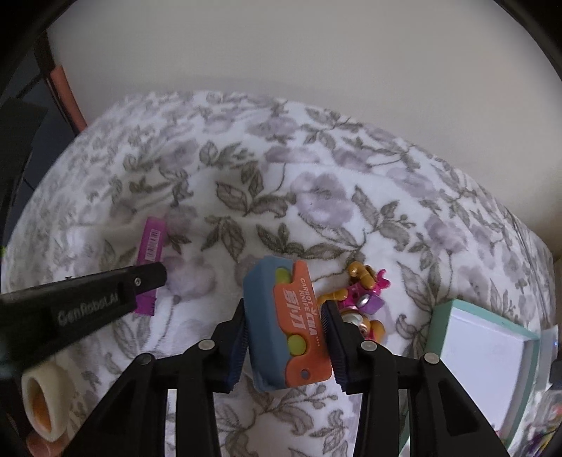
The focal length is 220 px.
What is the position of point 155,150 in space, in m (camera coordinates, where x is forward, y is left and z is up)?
(0.265, 0.199, 0.150)

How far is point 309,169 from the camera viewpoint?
22.7cm

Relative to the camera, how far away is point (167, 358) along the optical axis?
0.072m

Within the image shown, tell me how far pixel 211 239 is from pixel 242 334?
12.7cm

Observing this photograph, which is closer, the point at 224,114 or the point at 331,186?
the point at 331,186

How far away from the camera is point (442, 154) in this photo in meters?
0.265

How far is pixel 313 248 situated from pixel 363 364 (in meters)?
0.133

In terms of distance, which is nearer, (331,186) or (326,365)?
(326,365)

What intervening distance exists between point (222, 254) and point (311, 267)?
3.23 inches

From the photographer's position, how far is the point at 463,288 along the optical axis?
17.5 centimetres

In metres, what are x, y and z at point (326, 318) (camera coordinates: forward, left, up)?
(0.101, -0.020, -0.035)

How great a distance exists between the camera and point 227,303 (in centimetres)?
17.6

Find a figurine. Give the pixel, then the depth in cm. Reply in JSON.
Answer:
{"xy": [362, 299], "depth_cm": 14.9}

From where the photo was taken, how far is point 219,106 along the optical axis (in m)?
0.311

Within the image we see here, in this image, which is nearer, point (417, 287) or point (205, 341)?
point (205, 341)

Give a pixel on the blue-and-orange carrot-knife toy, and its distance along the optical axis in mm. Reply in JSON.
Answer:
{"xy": [286, 327], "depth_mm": 93}

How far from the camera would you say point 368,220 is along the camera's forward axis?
20.7cm

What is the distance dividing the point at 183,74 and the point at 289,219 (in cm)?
45.9

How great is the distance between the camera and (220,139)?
266 millimetres
